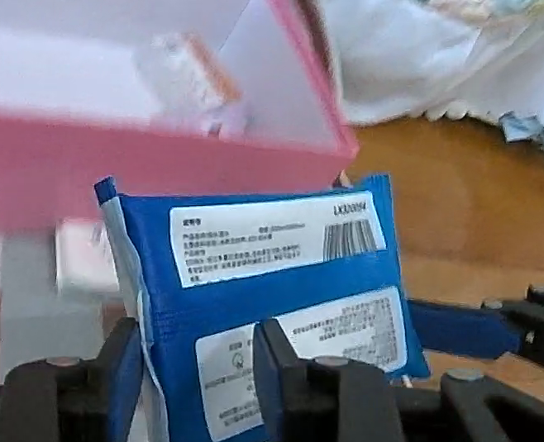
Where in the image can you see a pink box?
(107, 169)

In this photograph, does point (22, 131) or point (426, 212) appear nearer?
point (22, 131)

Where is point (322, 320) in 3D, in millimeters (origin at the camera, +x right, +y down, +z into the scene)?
(13, 25, 157)

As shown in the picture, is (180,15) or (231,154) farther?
(180,15)

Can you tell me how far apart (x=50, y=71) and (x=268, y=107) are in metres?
0.174

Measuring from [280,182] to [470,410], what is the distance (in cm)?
31.2

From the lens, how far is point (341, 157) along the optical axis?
1.291 feet

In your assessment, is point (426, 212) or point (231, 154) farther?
point (426, 212)

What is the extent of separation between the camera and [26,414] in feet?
0.263

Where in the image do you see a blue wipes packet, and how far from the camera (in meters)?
(264,275), 0.150 meters

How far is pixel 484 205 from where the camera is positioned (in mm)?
689

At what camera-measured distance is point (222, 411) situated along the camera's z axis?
13.8 cm

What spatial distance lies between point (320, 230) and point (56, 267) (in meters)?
0.234

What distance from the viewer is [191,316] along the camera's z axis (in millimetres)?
139

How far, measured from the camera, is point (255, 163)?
0.369m

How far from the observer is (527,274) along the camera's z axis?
65.6 cm

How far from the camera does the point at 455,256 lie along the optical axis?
601 millimetres

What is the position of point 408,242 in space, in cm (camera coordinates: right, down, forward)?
(12.8, 2.1, 57.0)

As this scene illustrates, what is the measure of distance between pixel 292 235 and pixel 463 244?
501 millimetres
